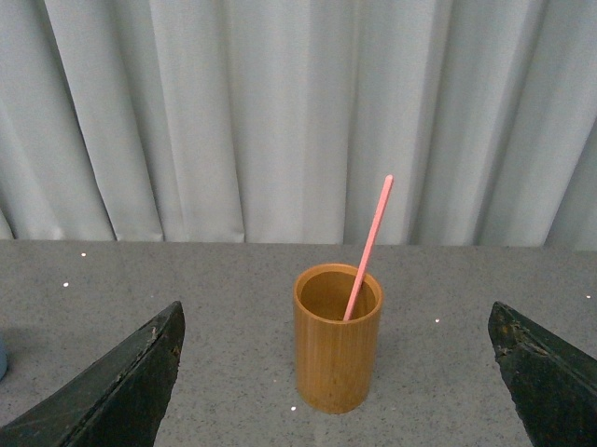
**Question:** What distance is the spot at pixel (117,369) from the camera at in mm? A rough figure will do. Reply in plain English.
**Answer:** Depth: 73 millimetres.

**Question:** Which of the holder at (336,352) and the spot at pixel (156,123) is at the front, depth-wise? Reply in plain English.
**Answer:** Closer: the holder at (336,352)

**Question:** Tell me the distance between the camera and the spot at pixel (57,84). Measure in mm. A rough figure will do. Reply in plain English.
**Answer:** The spot at pixel (57,84) sits about 514 millimetres away.

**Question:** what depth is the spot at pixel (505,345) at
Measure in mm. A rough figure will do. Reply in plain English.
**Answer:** Depth: 92 millimetres.

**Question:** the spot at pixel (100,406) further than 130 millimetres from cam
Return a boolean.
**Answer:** false

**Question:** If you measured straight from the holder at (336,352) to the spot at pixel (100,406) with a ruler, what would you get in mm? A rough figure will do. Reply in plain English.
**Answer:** Best guess: 281 millimetres.

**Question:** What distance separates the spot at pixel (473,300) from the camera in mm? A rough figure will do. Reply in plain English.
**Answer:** 517 millimetres from the camera.

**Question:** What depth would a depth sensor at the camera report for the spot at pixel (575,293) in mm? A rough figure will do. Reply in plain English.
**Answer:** 529 millimetres, roughly.

